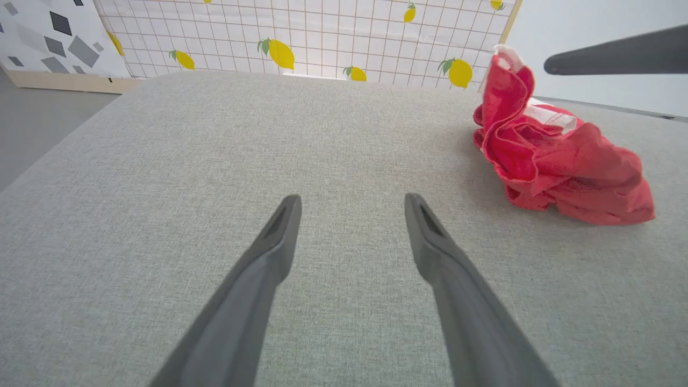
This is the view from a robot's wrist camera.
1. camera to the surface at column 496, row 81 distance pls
213mm
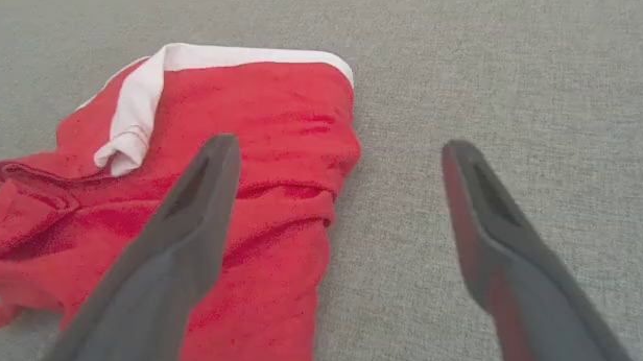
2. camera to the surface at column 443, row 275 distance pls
212mm
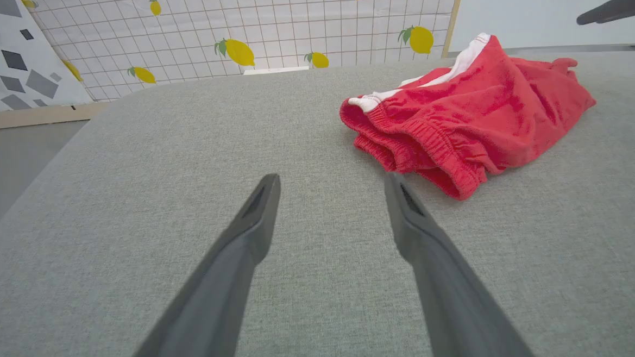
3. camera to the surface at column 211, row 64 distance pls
870mm
